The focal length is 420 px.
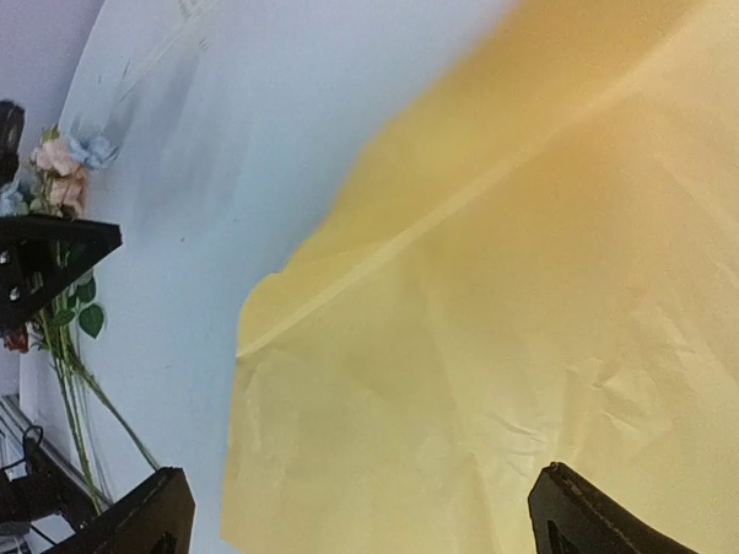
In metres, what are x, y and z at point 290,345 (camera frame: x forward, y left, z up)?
(0.310, 0.059, -0.051)

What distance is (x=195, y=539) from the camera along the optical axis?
344 mm

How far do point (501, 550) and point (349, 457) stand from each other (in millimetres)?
132

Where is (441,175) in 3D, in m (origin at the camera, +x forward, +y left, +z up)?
(0.276, -0.048, 0.068)

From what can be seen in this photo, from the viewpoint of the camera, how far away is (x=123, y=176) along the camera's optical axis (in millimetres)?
395

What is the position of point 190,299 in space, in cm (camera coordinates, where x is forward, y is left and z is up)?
(34.9, 15.7, -1.9)

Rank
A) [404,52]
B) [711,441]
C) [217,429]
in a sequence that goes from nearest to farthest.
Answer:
[711,441] → [404,52] → [217,429]

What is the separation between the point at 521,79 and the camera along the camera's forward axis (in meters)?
0.26

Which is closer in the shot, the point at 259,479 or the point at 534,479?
the point at 534,479

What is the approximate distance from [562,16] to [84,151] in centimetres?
46.2

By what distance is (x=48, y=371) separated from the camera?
0.45m

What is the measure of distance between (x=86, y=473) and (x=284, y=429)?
0.999 ft

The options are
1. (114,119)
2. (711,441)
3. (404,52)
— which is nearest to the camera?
(711,441)

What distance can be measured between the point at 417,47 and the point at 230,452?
0.36 metres

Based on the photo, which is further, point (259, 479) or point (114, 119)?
point (114, 119)

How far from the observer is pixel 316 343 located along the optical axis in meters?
0.30

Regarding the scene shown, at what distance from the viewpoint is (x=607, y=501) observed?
0.07 meters

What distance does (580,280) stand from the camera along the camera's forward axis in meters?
0.24

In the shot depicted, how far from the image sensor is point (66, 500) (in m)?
0.40

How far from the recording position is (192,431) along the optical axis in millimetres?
345

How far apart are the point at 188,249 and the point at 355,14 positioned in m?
0.25

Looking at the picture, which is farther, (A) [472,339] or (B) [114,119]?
(B) [114,119]

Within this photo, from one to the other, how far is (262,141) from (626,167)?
275 mm
